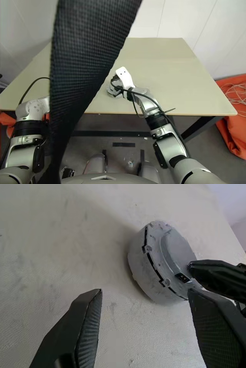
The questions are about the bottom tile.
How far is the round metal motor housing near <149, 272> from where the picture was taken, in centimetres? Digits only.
18.5

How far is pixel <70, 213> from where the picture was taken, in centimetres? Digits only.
18.0

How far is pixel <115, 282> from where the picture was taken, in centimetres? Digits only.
18.3

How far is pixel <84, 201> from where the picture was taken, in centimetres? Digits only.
20.1

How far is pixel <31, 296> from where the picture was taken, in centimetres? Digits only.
12.5

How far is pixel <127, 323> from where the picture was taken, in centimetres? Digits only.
17.4

